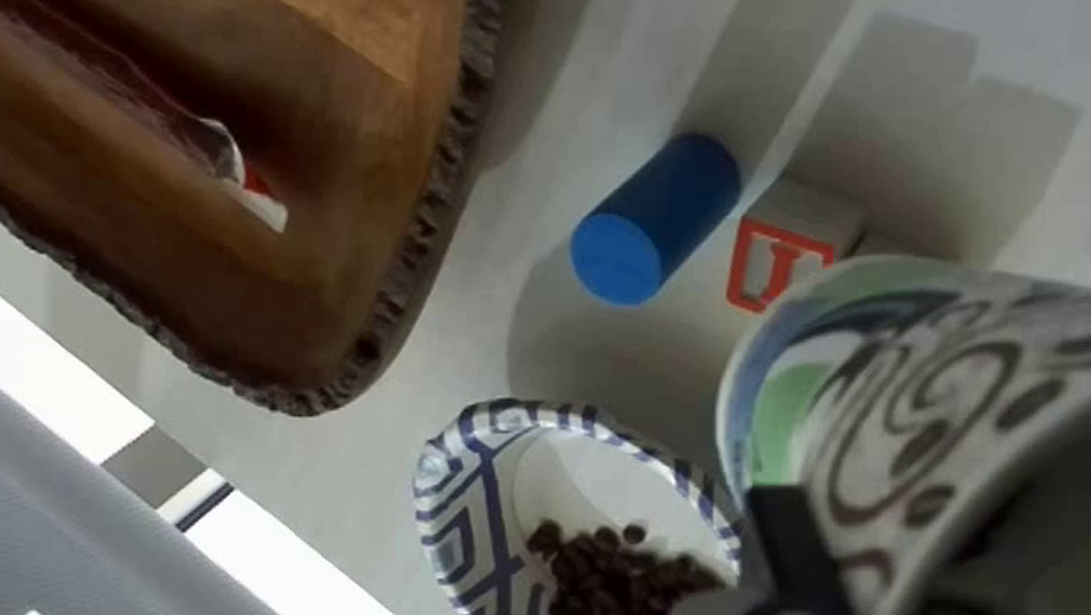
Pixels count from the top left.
Would the test x > width / 2 evaluate to true for the cup @ (987, 475)?
yes
Which half of the photo could be discarded by mistake without losing the cup @ (987, 475), right or left?
left
If the cup @ (987, 475) were picked up and set down right beside the blue cylinder @ (642, 231), would it have moved mostly toward the camera or away from the camera?
away from the camera
If both were identical tools, which would look smaller to this wrist camera, the blue cylinder @ (642, 231) or the cup @ (987, 475)?
the blue cylinder
